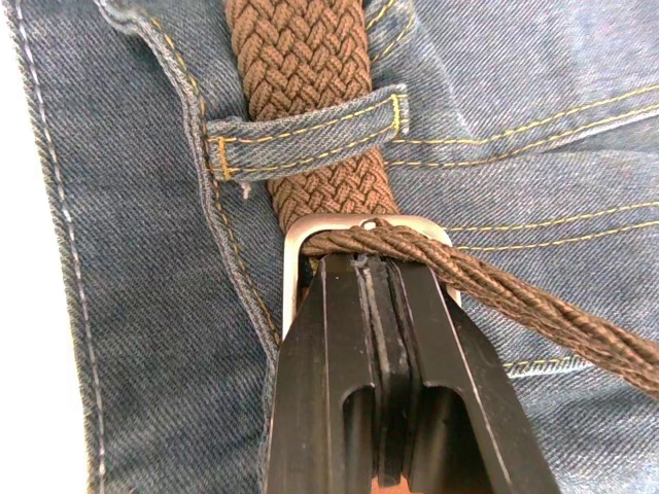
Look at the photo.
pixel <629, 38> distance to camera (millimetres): 145
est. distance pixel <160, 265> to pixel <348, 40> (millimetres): 72
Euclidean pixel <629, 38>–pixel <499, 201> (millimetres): 92
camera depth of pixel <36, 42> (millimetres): 102
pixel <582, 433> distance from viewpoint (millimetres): 103
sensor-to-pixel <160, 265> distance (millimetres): 99
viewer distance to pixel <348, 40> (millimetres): 97
